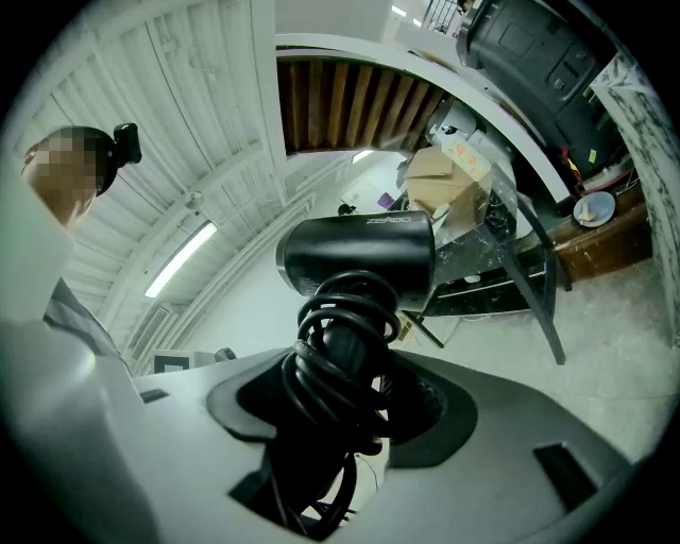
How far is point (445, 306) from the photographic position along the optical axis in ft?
3.307

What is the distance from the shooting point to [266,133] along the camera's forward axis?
133.0 centimetres

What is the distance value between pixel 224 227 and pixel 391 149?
10.091 ft

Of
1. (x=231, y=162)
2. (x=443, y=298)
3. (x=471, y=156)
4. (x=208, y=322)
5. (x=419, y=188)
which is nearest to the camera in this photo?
(x=471, y=156)

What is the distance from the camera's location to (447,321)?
134.1cm

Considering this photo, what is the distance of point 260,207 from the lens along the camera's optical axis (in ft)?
8.237

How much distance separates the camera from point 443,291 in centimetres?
116.0

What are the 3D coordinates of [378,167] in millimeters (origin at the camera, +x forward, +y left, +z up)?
(3899, -1096, 2844)

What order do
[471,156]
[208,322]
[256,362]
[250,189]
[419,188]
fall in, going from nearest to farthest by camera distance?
1. [256,362]
2. [471,156]
3. [419,188]
4. [250,189]
5. [208,322]

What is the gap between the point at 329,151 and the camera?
2102 millimetres

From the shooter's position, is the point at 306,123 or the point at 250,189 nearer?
the point at 306,123

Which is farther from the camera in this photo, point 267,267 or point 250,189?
point 267,267

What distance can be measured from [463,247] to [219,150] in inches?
90.92

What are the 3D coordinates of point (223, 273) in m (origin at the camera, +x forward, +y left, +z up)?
(2.359, 1.934, -0.049)

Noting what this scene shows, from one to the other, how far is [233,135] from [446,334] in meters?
3.011

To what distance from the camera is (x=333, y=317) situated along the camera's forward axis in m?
0.088

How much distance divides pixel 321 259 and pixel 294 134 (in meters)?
2.459

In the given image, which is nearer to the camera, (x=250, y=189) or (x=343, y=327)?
(x=343, y=327)

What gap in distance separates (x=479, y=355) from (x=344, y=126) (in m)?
2.963

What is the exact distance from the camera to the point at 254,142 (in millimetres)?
1563

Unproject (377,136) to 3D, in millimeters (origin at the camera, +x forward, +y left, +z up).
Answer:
(2089, -621, 2148)

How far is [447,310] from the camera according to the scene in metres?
0.953

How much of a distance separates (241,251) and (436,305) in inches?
110.33
